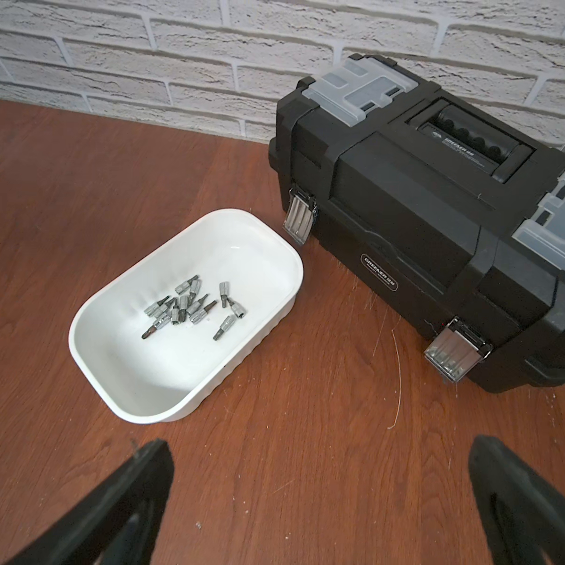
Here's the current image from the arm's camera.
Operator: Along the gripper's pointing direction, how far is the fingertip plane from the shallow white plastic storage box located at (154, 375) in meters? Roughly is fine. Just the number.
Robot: 0.22
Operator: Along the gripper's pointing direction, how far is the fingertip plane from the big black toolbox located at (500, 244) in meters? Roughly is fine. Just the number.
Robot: 0.20
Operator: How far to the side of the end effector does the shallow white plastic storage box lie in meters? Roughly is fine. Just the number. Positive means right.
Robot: -0.20
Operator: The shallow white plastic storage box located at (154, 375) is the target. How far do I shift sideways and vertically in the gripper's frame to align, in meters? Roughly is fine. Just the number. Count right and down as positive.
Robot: -0.20, 0.17
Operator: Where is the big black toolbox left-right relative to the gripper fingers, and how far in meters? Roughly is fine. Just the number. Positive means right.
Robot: 0.15
